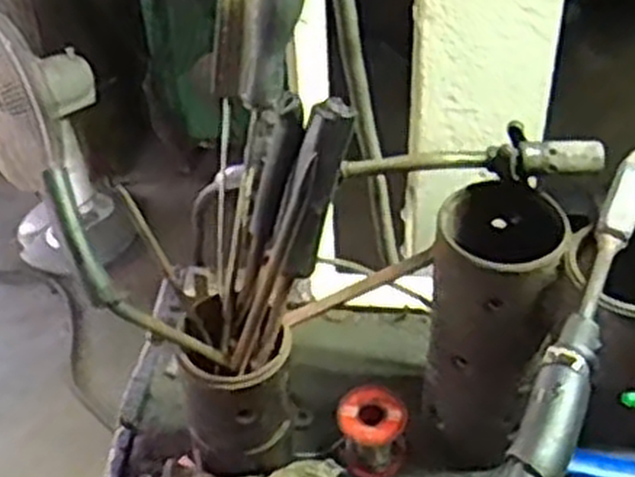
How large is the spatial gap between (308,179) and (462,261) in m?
0.133

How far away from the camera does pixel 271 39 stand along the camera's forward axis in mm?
560

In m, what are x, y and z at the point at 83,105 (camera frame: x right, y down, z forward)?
(-0.572, -0.325, 2.193)

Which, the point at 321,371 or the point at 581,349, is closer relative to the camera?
the point at 581,349

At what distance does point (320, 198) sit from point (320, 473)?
26.0cm

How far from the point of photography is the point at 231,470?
0.701m

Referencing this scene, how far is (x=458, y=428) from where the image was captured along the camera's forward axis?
740 mm

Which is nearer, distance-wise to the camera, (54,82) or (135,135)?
(54,82)

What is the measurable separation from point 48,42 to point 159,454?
5.465ft

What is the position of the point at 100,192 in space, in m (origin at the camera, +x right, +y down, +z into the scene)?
(-0.583, -0.124, 2.429)

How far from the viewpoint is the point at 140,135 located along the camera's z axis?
2.531 meters

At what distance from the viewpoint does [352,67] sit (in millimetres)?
713

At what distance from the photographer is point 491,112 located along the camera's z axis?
0.915m

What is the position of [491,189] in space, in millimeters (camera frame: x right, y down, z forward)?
(129, -36, 669)

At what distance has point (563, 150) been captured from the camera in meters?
0.631

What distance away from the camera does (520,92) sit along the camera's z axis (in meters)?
0.900

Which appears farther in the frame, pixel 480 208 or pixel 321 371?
pixel 321 371

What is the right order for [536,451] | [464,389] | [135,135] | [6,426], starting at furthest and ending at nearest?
[135,135] → [6,426] → [464,389] → [536,451]

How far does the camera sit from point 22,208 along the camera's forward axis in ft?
8.265

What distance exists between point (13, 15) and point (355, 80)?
5.603 ft

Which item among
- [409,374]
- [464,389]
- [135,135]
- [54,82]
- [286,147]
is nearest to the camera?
[286,147]

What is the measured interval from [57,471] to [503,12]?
55.68 inches

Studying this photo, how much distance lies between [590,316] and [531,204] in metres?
0.127
